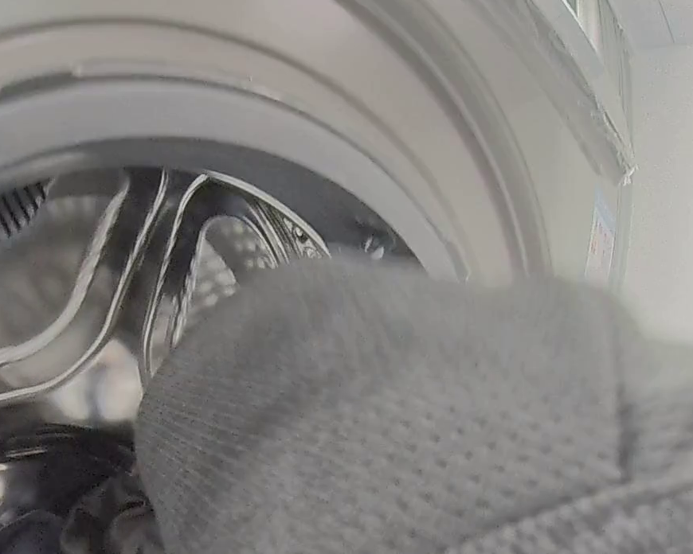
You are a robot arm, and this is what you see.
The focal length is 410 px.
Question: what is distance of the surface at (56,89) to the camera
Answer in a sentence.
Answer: Relative to the camera, the surface at (56,89) sits at a depth of 8.6 cm.

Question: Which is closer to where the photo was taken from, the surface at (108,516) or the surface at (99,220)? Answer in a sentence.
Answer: Between the surface at (108,516) and the surface at (99,220), the one closer to the camera is the surface at (108,516).

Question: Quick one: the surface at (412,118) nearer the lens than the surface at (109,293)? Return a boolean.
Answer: true

